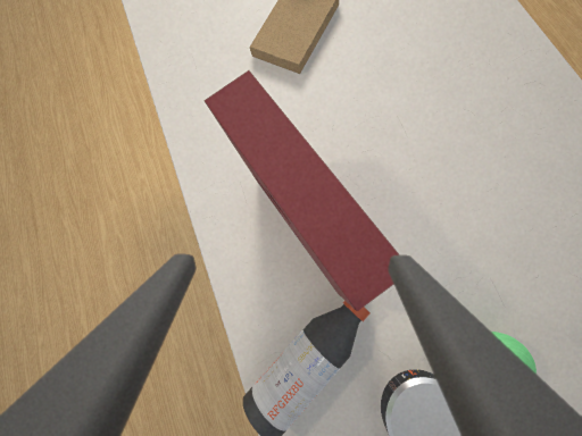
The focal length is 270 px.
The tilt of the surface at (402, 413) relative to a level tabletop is 0°.
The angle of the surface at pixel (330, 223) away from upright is 90°.
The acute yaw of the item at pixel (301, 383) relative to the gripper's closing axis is 47°.
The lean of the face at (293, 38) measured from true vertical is 90°.
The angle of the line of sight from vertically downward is 14°.
